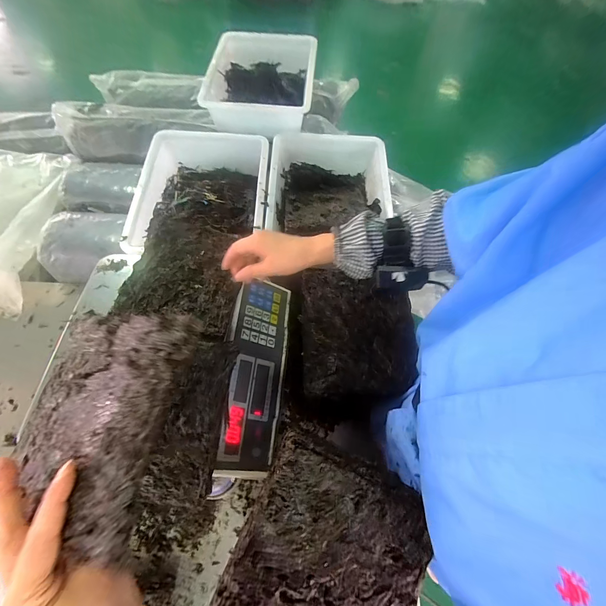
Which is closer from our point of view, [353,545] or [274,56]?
[353,545]

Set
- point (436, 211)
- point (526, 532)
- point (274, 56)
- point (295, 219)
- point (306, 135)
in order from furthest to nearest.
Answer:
point (274, 56)
point (306, 135)
point (295, 219)
point (436, 211)
point (526, 532)

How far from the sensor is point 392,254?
0.391m

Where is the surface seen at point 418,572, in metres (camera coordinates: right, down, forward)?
(0.113, 0.264, 0.295)

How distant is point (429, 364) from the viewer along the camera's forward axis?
0.966 feet

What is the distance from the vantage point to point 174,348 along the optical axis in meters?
0.258

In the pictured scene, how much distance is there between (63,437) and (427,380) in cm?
31.8

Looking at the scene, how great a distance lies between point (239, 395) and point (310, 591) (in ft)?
0.813

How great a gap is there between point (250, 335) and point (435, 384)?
32.0 cm

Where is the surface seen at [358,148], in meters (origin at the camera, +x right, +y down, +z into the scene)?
(0.143, -0.398, 0.776)

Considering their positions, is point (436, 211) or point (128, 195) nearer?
point (436, 211)

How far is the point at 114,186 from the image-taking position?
2.673 feet

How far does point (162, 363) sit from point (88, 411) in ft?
0.227

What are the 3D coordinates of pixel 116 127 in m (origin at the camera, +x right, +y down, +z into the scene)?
(-0.527, -0.495, 0.851)

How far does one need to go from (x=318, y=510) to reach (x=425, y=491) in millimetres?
112

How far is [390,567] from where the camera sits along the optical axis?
0.979 feet

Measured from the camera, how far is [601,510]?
0.148 m

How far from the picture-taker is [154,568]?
539 millimetres

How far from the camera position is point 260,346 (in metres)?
0.519

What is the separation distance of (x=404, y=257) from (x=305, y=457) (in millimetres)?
268

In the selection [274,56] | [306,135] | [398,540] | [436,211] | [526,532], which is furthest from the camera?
[274,56]

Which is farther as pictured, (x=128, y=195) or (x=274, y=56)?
(x=274, y=56)

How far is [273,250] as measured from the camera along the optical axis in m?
0.399
